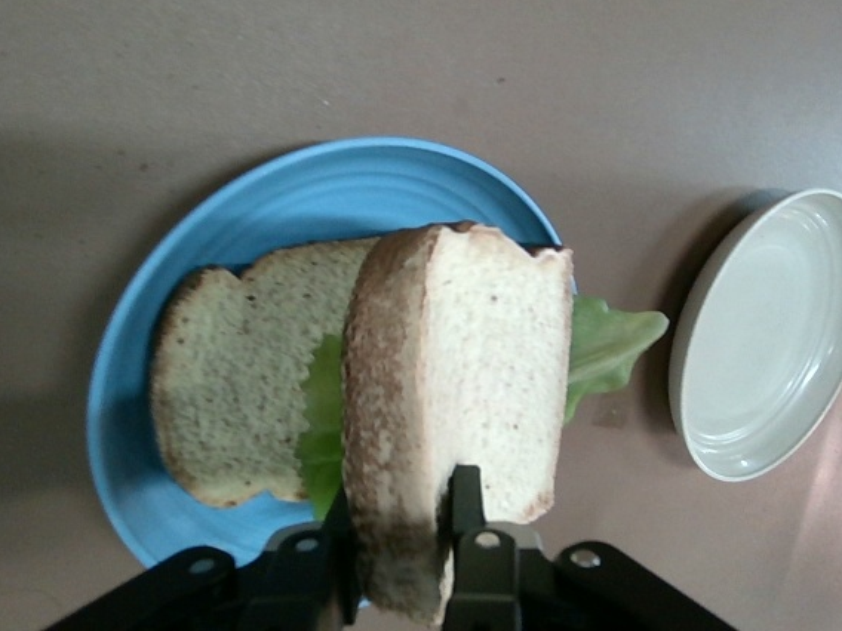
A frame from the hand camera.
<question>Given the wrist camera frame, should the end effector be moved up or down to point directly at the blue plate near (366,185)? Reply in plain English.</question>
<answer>I'd say up.</answer>
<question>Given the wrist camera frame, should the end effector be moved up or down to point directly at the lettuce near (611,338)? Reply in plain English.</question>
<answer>I'd say up.</answer>
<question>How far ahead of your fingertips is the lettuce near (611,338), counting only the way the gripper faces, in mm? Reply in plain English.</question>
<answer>Something like 74 mm.</answer>
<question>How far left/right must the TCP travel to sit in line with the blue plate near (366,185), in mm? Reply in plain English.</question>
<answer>I'd say 21 mm to the left.</answer>
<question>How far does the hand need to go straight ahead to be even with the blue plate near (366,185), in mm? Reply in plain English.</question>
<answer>63 mm more.</answer>
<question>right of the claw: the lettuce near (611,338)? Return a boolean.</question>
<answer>true</answer>
